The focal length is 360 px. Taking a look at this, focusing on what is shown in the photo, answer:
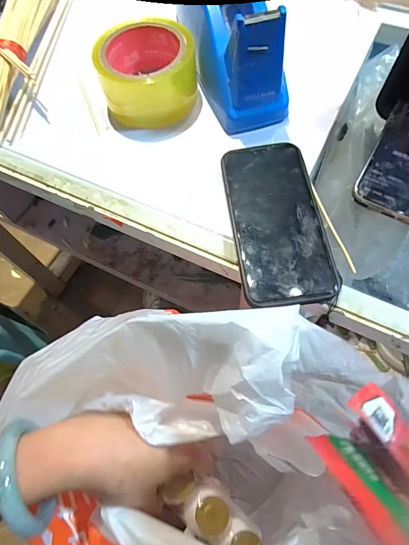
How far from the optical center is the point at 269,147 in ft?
1.16

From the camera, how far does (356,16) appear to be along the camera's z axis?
446mm

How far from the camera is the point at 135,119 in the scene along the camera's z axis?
384mm

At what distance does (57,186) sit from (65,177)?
0.48 inches

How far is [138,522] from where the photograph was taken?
25.2 cm

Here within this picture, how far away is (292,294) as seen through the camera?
0.29 m

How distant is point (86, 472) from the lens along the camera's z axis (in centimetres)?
23.1

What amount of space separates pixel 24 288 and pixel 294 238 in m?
1.11

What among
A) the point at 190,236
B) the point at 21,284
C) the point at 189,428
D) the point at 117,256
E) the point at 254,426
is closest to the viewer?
the point at 254,426

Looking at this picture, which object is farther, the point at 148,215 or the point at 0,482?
the point at 148,215

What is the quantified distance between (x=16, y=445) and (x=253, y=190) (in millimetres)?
264

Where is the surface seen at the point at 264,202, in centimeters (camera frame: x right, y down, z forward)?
(5.4, -6.2, 32.3)

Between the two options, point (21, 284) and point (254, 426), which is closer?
point (254, 426)

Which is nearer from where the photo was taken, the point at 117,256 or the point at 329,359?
the point at 329,359

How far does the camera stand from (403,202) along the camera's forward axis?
31.5 centimetres

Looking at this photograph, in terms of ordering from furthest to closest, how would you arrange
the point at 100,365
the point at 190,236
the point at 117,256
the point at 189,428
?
the point at 117,256
the point at 190,236
the point at 189,428
the point at 100,365

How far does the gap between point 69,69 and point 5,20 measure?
112 millimetres

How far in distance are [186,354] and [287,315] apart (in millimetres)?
65

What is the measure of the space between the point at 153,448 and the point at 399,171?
12.11 inches

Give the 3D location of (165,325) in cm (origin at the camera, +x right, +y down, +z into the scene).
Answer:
(-2.2, 3.0, 20.8)

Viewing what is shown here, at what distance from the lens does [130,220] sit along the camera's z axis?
0.34 m

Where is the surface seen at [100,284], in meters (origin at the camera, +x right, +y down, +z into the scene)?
(-0.324, 0.036, 1.135)

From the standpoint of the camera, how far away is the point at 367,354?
0.44m
